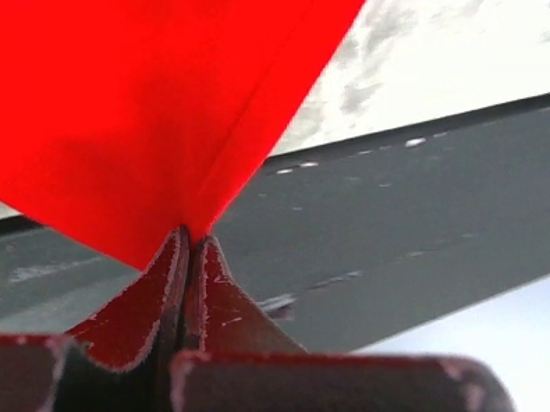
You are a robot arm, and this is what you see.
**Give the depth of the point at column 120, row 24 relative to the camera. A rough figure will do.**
Roughly 16 cm

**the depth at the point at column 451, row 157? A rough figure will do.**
Roughly 26 cm

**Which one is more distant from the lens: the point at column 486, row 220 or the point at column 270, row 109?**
The point at column 486, row 220

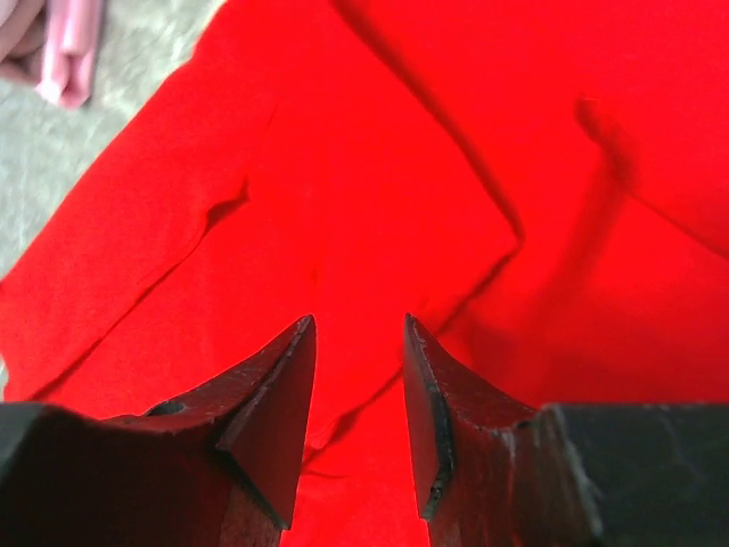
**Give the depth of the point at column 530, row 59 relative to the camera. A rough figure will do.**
Roughly 14 cm

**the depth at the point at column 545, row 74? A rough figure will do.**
Roughly 14 cm

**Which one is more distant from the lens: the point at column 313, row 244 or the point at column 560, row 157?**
The point at column 313, row 244

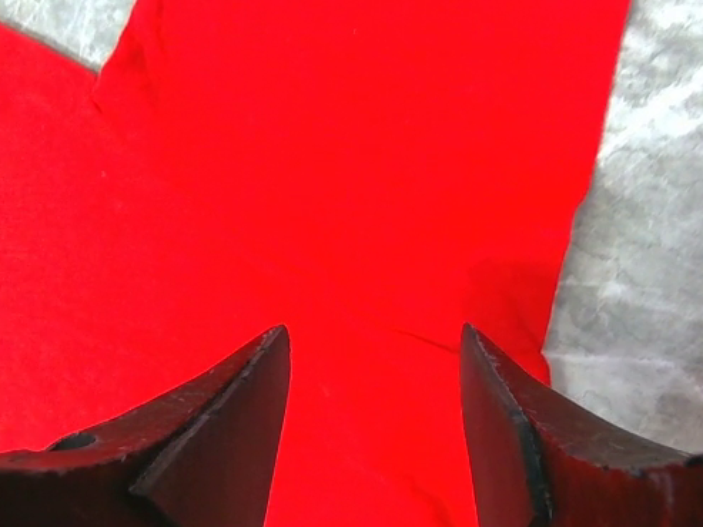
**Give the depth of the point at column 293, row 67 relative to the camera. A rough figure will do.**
Roughly 21 cm

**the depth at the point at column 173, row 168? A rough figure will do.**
Roughly 23 cm

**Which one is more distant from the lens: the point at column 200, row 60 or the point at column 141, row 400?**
The point at column 141, row 400

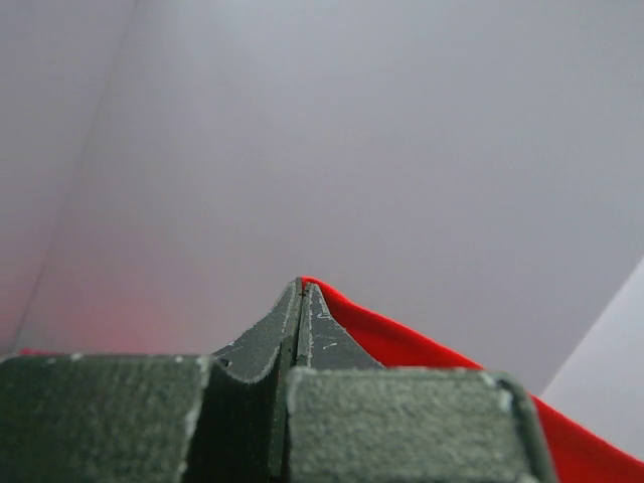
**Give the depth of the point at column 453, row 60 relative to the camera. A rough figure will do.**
Roughly 72 cm

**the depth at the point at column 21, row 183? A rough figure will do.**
Roughly 55 cm

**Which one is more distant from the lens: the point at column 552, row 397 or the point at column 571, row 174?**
The point at column 552, row 397

